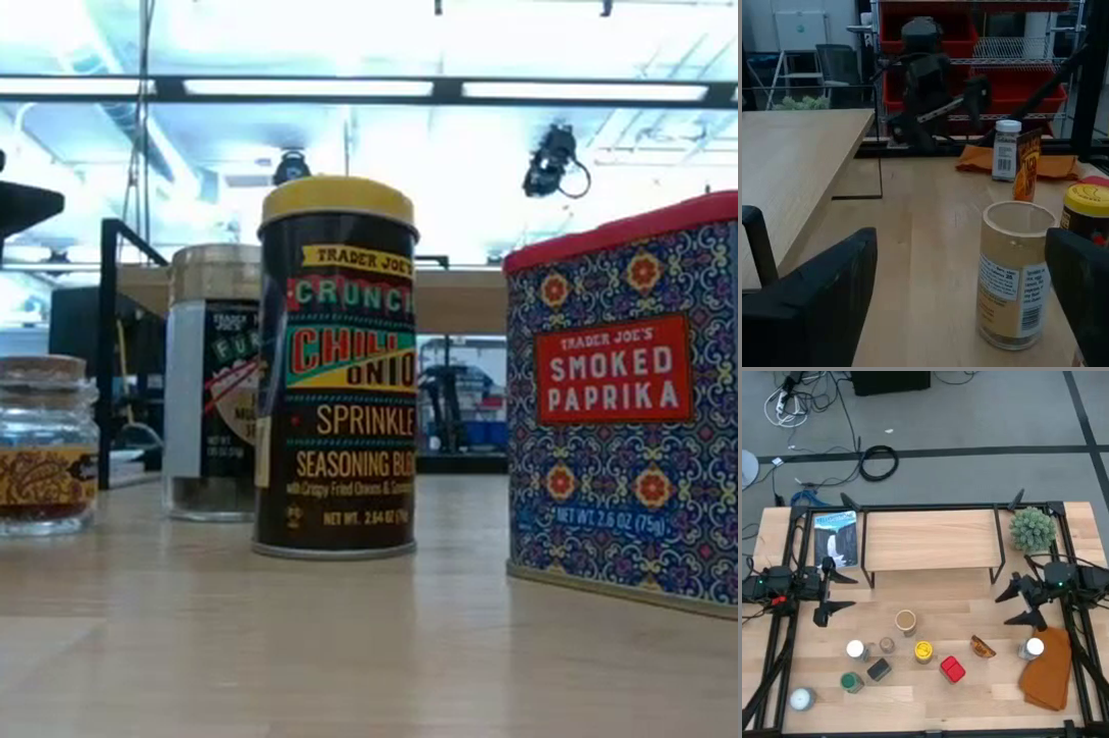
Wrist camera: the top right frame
Along where the gripper points, the separation between its tips and the tan jar at <1014, 275> is 110 millimetres.
Relative to where the gripper currently aims, the tan jar at <1014, 275> lies 50 millimetres to the right and 90 millimetres down.
